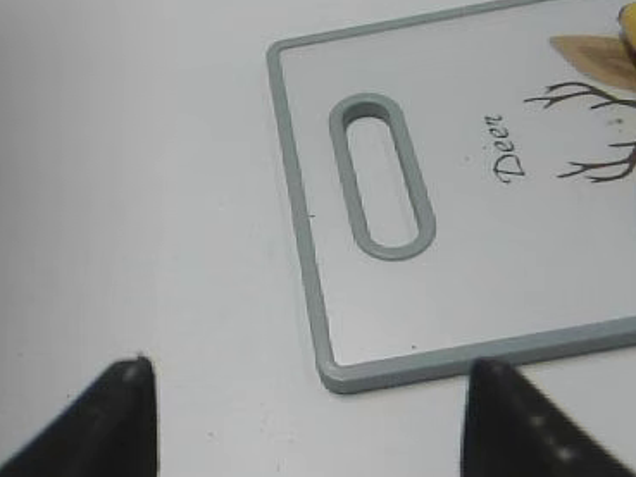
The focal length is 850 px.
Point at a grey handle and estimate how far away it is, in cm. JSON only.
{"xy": [359, 107], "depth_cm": 45.1}
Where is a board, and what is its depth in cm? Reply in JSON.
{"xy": [497, 205], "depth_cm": 39.7}
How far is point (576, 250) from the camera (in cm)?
37.6
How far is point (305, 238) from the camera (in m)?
0.40
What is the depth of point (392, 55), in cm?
47.1
